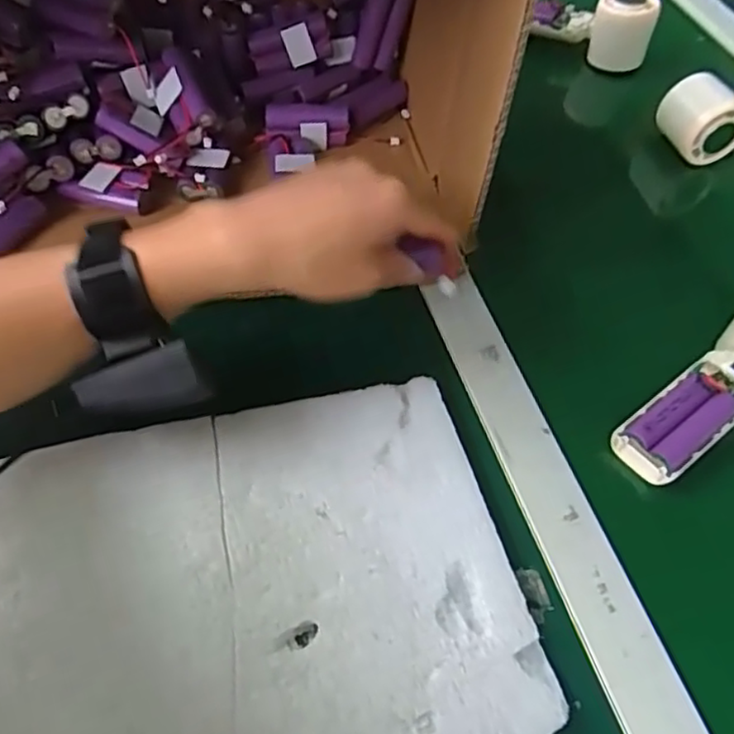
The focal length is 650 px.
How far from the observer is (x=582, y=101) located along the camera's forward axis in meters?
0.741

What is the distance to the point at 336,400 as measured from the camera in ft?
1.314

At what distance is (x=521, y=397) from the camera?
0.421m

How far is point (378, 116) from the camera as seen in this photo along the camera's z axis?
1.887 feet

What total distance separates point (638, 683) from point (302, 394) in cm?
24.1

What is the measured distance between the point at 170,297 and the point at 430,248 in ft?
0.554

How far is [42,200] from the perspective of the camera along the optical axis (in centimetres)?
47.4

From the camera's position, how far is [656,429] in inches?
15.87

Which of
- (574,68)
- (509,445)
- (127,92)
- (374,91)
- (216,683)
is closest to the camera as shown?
(216,683)

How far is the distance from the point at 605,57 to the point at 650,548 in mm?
492

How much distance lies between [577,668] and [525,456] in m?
0.124

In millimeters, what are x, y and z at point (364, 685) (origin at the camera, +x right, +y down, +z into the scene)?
(-2, 154, 300)

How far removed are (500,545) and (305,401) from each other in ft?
0.467

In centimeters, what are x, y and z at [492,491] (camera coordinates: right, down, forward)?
(7.3, 7.4, 37.8)

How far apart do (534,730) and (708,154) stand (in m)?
0.517

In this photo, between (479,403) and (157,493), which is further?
(479,403)

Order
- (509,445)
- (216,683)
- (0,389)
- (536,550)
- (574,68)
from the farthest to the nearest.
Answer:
(574,68)
(509,445)
(536,550)
(0,389)
(216,683)

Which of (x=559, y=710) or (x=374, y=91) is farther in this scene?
(x=374, y=91)

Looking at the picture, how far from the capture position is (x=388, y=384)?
40.9cm

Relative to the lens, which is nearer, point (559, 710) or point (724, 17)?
point (559, 710)

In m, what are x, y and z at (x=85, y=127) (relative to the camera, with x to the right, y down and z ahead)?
(-0.211, -0.176, 0.497)

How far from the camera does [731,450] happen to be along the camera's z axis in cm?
48.9

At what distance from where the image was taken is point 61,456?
36.3cm
